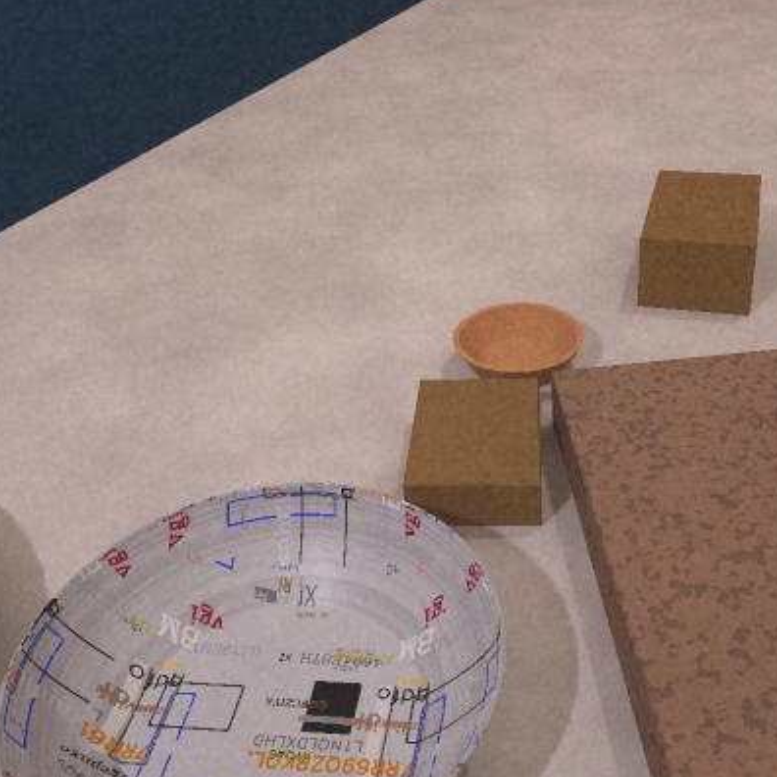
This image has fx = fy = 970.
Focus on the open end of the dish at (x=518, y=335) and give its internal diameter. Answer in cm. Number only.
5.1
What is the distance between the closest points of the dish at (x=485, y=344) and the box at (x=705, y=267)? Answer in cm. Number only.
4.6
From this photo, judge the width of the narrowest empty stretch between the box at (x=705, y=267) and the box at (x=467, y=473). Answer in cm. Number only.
9.8
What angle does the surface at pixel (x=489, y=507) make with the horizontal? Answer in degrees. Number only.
90
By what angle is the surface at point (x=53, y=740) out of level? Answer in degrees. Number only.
50
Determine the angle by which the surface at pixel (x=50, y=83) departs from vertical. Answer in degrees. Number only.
0
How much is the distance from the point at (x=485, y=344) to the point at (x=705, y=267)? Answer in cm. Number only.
10.6
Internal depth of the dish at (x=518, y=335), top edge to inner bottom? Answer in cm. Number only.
1.3
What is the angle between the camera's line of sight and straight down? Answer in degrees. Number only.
55
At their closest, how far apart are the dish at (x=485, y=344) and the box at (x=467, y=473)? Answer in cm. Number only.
1.0
